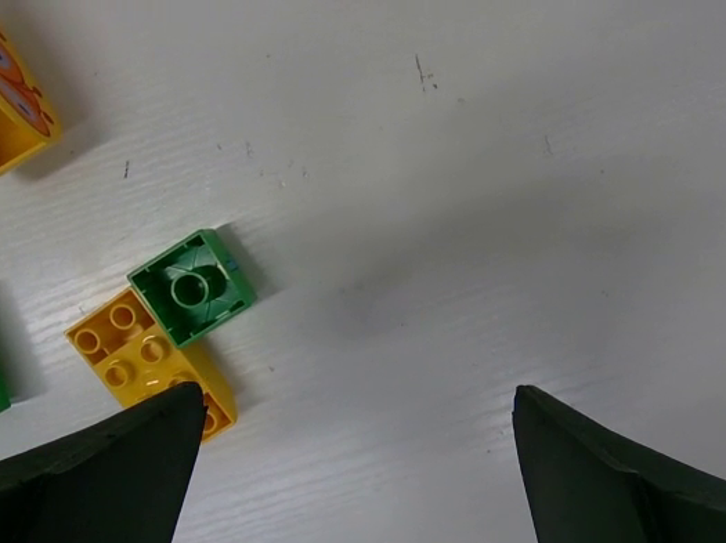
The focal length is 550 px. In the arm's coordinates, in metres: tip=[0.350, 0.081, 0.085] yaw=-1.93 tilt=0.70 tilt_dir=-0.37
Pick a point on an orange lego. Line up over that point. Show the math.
Orange lego: at (121, 339)
Spot straight below the gripper: (362, 344)
Gap right in the image ≈ -0.089 m
Gap up in the image ≈ 0.005 m
Image right, in the arm's axes = (cos(yaw), sin(yaw)) = (cos(-1.93), sin(-1.93)) = (-0.352, -0.936)
Image up, in the arm's axes = (-sin(yaw), cos(yaw)) = (0.936, -0.352)
Move = gap right × image right + gap up × image up = -0.089 × (-0.352, -0.936) + 0.005 × (0.936, -0.352) = (0.036, 0.082) m
Target = tip + move = (0.350, 0.081) + (0.036, 0.082) = (0.386, 0.163) m
Distance to move = √(0.036² + 0.082²) = 0.090 m
Lined up to begin with (within 0.02 m)? 0.090 ≥ 0.02, so no
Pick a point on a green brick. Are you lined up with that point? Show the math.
Green brick: at (194, 289)
Spot straight below the gripper: (362, 344)
Gap right in the image ≈ -0.060 m
Gap up in the image ≈ 0.023 m
Image right, in the arm's axes = (cos(yaw), sin(yaw)) = (cos(-1.93), sin(-1.93)) = (-0.352, -0.936)
Image up, in the arm's axes = (-sin(yaw), cos(yaw)) = (0.936, -0.352)
Move = gap right × image right + gap up × image up = -0.060 × (-0.352, -0.936) + 0.023 × (0.936, -0.352) = (0.043, 0.048) m
Target = tip + move = (0.350, 0.081) + (0.043, 0.048) = (0.393, 0.129) m
Distance to move = √(0.043² + 0.048²) = 0.064 m
Lined up (within 0.02 m)? 0.064 ≥ 0.02, so no
